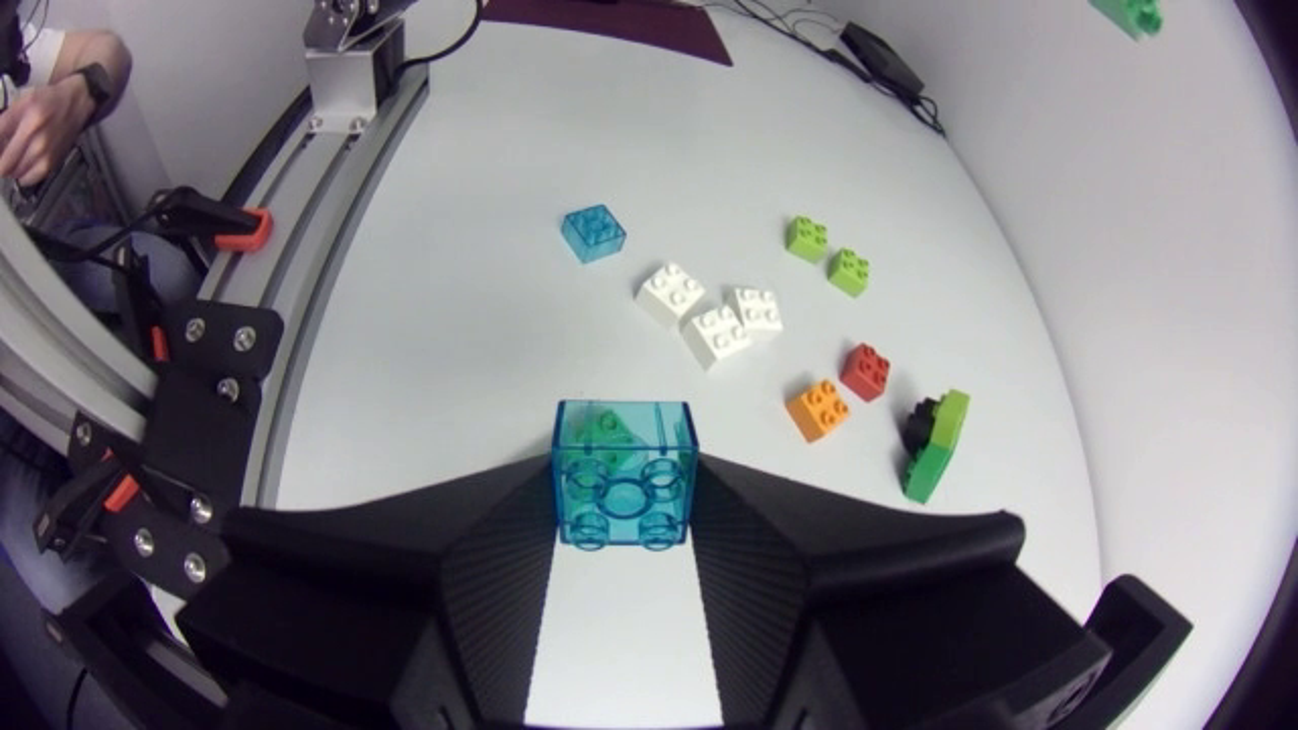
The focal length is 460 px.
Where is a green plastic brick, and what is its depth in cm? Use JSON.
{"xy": [808, 240], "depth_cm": 36.0}
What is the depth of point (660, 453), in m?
0.092
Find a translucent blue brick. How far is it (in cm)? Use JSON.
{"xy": [623, 449], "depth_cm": 9.2}
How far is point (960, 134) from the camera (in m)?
0.691
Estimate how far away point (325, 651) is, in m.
0.029
